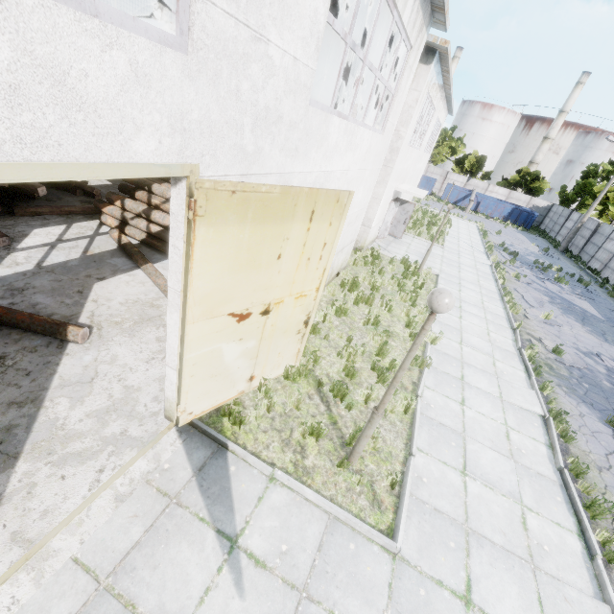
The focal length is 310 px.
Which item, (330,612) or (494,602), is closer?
(330,612)

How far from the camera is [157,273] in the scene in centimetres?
804

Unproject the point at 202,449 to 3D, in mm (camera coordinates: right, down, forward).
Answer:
(-1644, 2250, 4848)

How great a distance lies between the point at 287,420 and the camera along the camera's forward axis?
571 cm

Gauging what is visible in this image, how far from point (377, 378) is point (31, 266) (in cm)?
881

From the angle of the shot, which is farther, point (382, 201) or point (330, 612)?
point (382, 201)

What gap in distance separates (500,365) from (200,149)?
394 inches

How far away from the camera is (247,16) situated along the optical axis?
9.45 ft

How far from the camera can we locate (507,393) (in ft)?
26.8

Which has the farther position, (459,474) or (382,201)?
(382,201)

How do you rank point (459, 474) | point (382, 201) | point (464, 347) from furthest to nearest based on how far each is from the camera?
point (382, 201) → point (464, 347) → point (459, 474)

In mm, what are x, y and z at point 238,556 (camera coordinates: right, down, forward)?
(-854, 3113, 3824)

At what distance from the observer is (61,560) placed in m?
3.39

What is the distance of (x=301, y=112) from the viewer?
14.7 feet

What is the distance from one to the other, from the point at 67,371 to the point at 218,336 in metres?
3.04

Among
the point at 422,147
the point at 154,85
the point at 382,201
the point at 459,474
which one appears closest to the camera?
the point at 154,85

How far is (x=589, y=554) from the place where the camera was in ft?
16.4

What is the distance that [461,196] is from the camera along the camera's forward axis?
41.3m

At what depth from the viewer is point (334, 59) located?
999 centimetres

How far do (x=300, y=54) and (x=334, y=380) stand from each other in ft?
17.7

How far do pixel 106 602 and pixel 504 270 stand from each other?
20099 mm

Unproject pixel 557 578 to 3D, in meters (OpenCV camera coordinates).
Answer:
(3.73, 4.05, 4.57)

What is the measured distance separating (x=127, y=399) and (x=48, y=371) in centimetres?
144
